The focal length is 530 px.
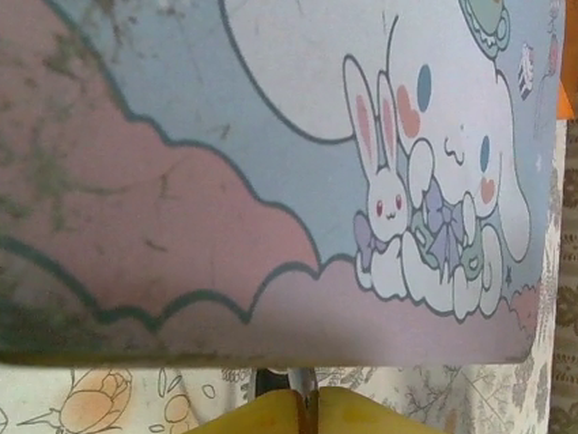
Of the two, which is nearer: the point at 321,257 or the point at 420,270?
the point at 321,257

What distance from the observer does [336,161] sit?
6.7 cm

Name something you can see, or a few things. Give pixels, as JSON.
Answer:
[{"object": "pastel cartoon tin", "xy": [132, 101]}]

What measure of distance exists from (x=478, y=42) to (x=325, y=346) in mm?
69

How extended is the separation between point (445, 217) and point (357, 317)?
3.2 centimetres

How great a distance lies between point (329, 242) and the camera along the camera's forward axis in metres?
0.066

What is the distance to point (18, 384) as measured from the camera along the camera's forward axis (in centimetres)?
11.0

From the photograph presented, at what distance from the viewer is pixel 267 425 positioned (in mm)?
77

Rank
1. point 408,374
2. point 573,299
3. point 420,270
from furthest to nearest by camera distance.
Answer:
1. point 573,299
2. point 408,374
3. point 420,270

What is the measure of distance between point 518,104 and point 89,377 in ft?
0.397

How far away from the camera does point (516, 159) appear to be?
0.128 m

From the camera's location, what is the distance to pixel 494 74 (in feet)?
0.367

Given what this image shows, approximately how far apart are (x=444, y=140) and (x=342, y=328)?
41 millimetres

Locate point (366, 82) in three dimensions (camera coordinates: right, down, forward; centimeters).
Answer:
(1.0, -1.8, 7.1)

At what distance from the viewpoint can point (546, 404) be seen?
547mm

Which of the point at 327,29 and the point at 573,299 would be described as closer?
the point at 327,29

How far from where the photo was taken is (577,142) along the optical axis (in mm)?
626

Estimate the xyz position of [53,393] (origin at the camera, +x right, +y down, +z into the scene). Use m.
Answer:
(-0.052, 0.039, 0.116)
